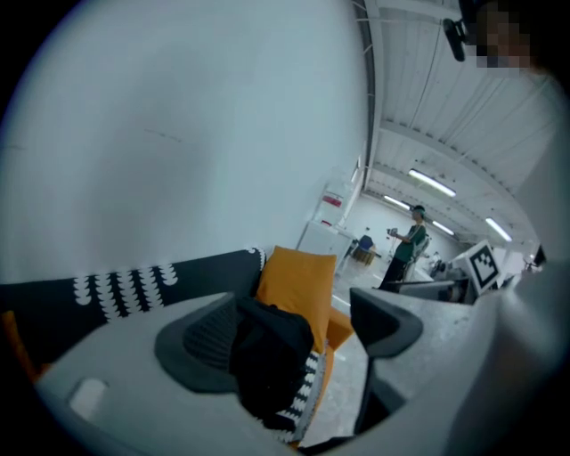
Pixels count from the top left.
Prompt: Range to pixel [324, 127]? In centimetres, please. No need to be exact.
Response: 83 centimetres

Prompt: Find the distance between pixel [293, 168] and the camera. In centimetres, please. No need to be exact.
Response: 75 centimetres

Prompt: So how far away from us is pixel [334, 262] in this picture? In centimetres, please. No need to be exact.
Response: 81 centimetres

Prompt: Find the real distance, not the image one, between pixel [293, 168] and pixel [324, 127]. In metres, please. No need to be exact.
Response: 0.45 metres

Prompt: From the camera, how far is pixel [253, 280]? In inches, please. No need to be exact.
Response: 27 inches

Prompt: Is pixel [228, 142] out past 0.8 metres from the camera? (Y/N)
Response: N

